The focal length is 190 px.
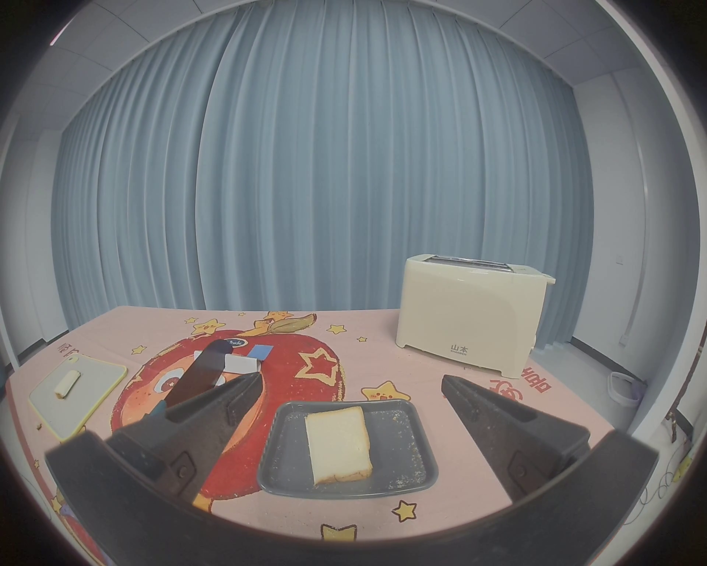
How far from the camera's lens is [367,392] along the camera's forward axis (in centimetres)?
23.2

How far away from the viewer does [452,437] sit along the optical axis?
156mm

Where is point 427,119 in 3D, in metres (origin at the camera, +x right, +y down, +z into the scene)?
(0.398, -0.885, 0.796)

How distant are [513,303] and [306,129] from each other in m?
1.07

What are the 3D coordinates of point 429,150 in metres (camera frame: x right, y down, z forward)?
(0.399, -0.702, 0.849)

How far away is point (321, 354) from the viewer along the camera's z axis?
315mm

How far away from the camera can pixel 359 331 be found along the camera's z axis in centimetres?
39.6

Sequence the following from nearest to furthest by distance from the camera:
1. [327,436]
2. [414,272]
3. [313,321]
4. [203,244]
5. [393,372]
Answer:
1. [327,436]
2. [393,372]
3. [414,272]
4. [313,321]
5. [203,244]

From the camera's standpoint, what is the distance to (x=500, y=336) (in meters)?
0.23

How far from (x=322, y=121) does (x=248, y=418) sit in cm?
113.6

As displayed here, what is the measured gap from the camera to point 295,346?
33.4 cm

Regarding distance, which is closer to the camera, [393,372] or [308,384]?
[308,384]

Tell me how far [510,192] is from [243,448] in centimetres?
154.2

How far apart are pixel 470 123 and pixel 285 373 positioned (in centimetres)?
144.0

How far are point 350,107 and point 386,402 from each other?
3.811 ft

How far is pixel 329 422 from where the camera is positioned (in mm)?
173

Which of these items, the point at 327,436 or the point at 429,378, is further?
the point at 429,378

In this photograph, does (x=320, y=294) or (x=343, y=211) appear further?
(x=320, y=294)

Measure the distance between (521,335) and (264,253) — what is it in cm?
102.0

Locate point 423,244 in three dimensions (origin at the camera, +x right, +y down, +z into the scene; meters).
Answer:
(0.377, -0.210, 0.989)

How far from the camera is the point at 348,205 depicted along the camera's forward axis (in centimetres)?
88.5

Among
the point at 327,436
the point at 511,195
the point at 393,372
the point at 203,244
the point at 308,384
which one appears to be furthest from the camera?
the point at 511,195

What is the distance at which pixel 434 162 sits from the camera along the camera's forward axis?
87.2cm
